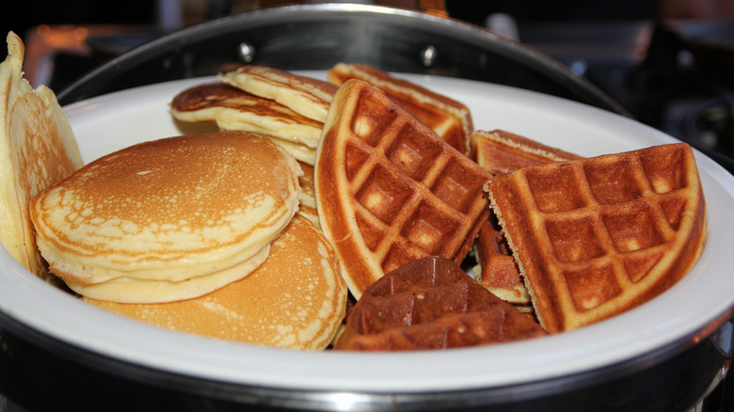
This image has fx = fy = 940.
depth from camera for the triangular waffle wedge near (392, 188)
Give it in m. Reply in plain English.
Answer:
I'd estimate 0.43 m.
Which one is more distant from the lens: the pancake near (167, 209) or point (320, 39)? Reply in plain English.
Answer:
Point (320, 39) is deeper.
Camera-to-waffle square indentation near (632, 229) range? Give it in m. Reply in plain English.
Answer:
Looks like 0.40 m.
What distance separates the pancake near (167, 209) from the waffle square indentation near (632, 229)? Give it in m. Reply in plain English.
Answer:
Close to 0.19 m.
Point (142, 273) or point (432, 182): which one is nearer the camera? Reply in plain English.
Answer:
Pretty sure it's point (142, 273).
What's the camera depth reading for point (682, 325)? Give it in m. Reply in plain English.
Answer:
Close to 0.31 m.
